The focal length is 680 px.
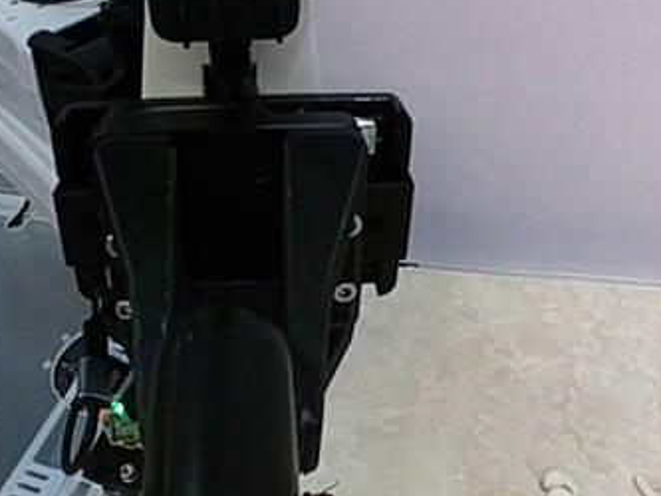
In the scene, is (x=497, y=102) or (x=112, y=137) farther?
(x=497, y=102)

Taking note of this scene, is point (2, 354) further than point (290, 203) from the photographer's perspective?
Yes

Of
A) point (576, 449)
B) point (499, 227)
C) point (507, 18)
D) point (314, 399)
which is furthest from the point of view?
point (499, 227)

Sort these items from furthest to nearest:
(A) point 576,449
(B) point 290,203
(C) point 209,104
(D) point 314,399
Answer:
(A) point 576,449, (C) point 209,104, (B) point 290,203, (D) point 314,399

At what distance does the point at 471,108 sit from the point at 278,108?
14.38 inches

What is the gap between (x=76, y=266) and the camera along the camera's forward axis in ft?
0.634

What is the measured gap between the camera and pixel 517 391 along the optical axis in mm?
455

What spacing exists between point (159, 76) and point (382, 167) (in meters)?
0.068

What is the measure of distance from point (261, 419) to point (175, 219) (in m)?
0.061

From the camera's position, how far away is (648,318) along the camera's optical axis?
49.9 cm

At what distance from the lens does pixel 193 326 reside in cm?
11.2

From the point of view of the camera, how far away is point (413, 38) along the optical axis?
1.624ft

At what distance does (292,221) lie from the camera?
148 mm

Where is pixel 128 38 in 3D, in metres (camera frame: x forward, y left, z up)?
(0.261, 0.082, 0.086)

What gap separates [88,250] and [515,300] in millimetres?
401

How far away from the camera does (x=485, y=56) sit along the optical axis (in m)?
0.492

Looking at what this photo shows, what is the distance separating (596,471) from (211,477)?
376 mm

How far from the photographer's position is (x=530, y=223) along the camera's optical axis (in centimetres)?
56.9

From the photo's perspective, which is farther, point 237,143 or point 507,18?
point 507,18

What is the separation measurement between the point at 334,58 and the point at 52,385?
1.086 feet

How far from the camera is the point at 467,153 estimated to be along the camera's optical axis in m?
0.544

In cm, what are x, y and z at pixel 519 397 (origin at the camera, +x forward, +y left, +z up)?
(45.0, -13.1, -10.3)

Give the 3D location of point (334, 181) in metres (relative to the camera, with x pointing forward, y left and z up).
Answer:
(0.156, -0.001, 0.015)
